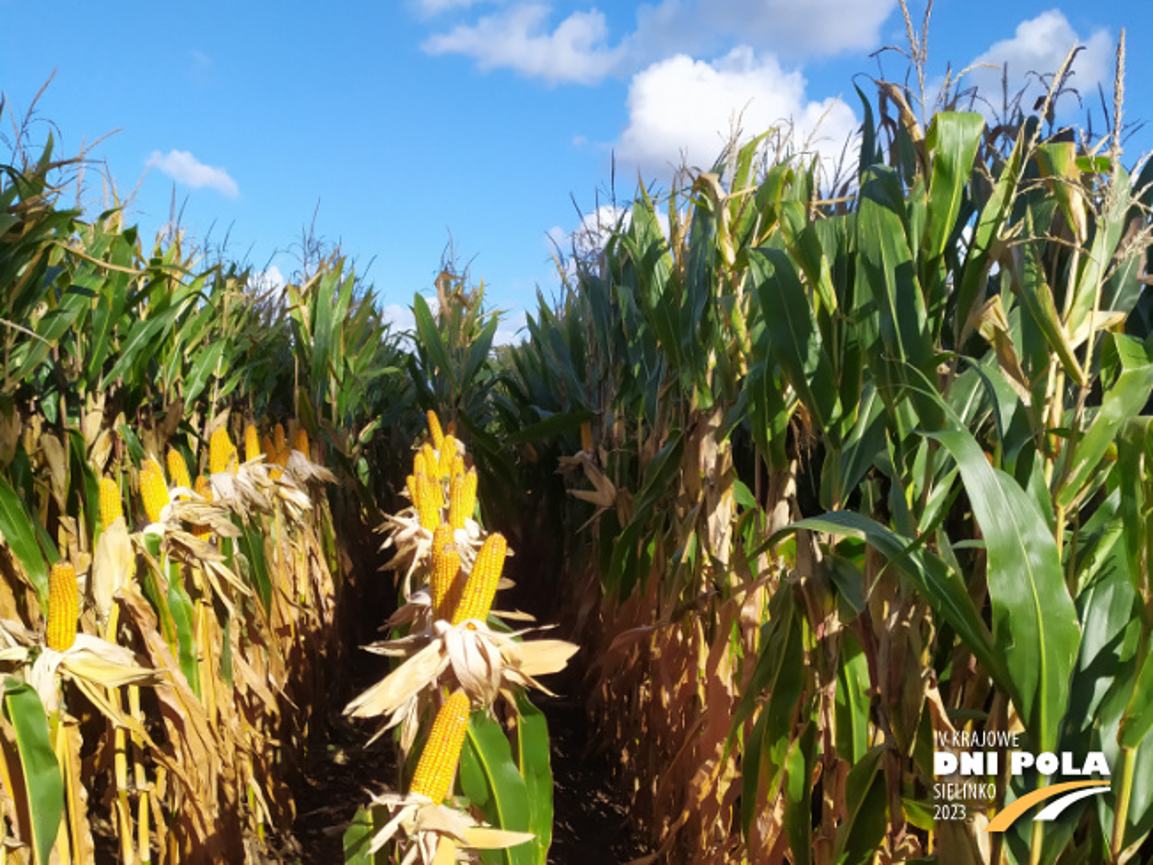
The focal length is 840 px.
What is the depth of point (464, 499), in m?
2.10
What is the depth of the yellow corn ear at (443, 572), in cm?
138.6
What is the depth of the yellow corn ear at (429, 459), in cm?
261.5
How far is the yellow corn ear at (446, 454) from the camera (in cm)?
292.5
